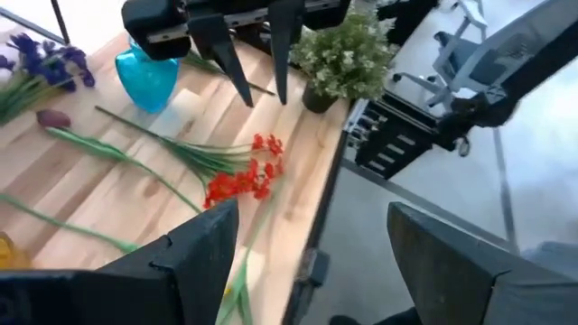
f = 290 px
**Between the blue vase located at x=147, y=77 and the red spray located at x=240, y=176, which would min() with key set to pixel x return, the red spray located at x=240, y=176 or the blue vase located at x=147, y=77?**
the blue vase

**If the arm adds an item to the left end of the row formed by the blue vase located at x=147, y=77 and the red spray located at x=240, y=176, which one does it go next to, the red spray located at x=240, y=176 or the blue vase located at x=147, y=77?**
the blue vase

